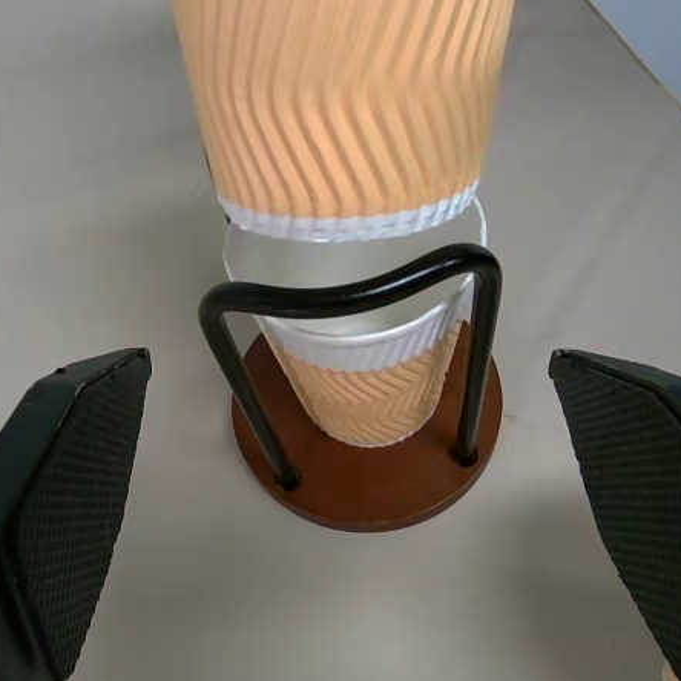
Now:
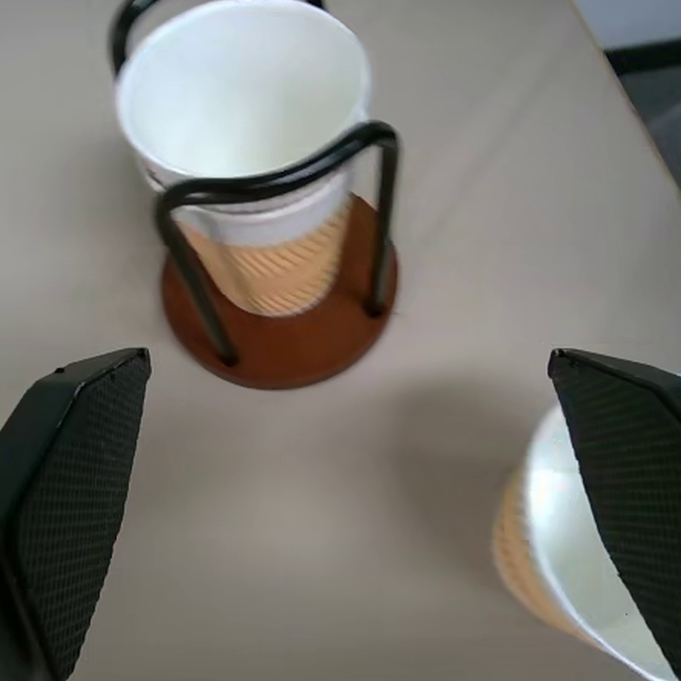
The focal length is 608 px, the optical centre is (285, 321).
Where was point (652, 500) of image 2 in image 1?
on the gripper
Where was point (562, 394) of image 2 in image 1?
on the gripper
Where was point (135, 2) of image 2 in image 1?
moved
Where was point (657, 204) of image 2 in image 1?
out of view
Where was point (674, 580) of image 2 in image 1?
on the gripper
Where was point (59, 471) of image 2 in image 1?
on the gripper
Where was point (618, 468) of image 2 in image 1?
on the gripper
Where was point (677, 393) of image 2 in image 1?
on the gripper
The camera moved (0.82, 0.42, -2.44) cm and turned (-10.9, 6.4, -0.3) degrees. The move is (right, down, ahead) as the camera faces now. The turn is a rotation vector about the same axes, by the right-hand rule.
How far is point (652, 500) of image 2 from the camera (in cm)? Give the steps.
Match in image 1: it moves with the camera, so can't triangulate
Depth by eye ~ 7.5 cm
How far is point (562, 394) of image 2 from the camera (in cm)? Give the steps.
Match in image 1: it moves with the camera, so can't triangulate
Depth by eye ~ 10.2 cm
